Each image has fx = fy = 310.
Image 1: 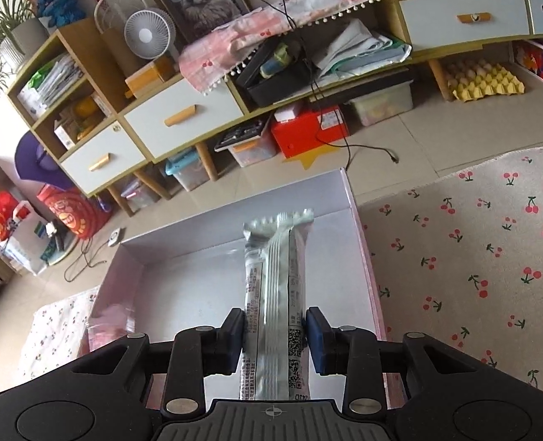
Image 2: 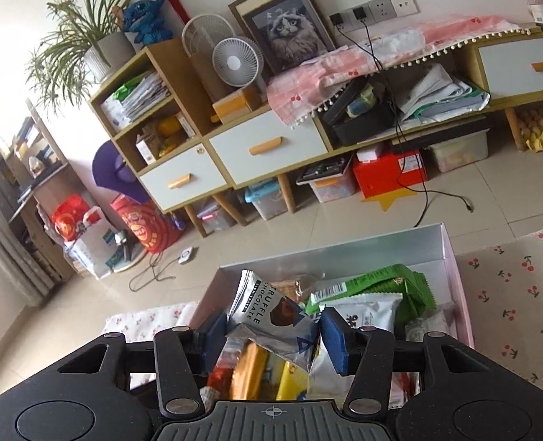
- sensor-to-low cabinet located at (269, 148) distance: 98 cm
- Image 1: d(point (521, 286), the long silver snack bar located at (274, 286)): 17 cm
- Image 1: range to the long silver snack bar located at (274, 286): 12 cm
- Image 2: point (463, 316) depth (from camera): 17 cm
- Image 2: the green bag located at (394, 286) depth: 21 cm
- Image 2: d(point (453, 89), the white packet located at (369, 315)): 84 cm
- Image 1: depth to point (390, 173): 76 cm
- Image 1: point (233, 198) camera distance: 99 cm
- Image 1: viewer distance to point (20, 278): 158 cm
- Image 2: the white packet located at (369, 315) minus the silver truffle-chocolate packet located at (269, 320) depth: 7 cm
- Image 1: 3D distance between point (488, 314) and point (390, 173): 65 cm
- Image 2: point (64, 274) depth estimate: 202 cm
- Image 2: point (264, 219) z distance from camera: 121 cm
